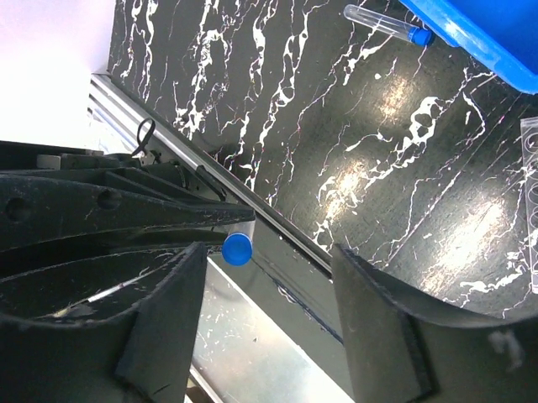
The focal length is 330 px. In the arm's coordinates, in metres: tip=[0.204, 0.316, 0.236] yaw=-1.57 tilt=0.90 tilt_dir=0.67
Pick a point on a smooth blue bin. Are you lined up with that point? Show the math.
Smooth blue bin: pixel (496, 29)
Going straight down, the gripper lands at: (268, 247)
Offset right in the image ≈ 0.056 m
Offset up in the image ≈ 0.131 m
Image right, in the arm's axes = (cos(yaw), sin(yaw)) = (cos(-1.57), sin(-1.57)) = (0.001, -1.000)
Image up, in the arm's axes = (-sin(yaw), cos(yaw)) = (1.000, 0.001)
Move = offset right × image right + offset up × image up = 0.056 × (0.001, -1.000) + 0.131 × (1.000, 0.001) = (0.131, -0.056) m
Goal = tip + move = (0.204, 0.316) + (0.131, -0.056) = (0.335, 0.260) m
Distance to move = √(0.131² + (-0.056)²) = 0.142 m
Lined up (within 0.02 m)? 0.142 ≥ 0.02, so no
